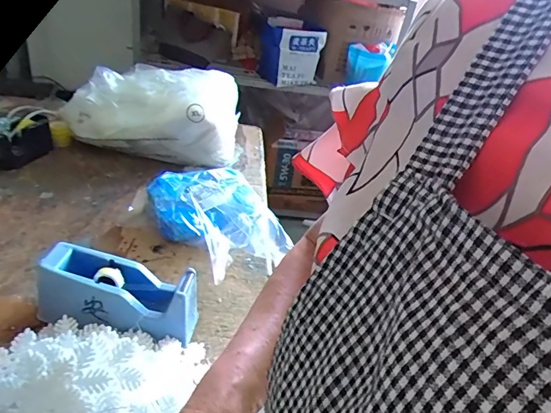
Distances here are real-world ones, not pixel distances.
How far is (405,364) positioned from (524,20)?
0.464 feet

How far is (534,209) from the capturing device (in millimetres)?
129

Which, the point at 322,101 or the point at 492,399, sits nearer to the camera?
the point at 492,399

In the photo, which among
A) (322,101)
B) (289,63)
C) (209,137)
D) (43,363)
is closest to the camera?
(43,363)

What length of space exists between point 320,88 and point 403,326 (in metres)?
1.832

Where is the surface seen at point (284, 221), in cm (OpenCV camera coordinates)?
(4.7, 7.8, 222.1)

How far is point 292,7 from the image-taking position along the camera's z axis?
2037 millimetres

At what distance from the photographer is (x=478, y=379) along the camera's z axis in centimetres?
10.2

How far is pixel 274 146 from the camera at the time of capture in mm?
2007

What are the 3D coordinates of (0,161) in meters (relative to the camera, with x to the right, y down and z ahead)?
(-0.561, -0.093, 0.871)

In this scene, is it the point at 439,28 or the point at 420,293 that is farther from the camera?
the point at 439,28

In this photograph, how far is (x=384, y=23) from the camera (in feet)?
5.882

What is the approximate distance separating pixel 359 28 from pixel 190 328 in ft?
5.093

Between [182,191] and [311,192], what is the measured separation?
60.99 inches

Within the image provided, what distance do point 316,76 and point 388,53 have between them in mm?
306

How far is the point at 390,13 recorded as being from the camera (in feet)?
5.867

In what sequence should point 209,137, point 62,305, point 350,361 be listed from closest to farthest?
point 350,361 < point 62,305 < point 209,137

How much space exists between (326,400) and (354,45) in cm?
177.9

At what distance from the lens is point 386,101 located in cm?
22.8

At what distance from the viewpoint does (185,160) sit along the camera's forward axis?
3.278 feet

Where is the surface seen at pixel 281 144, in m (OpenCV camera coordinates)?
(0.027, -0.297, 2.048)

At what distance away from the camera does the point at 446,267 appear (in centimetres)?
13.3
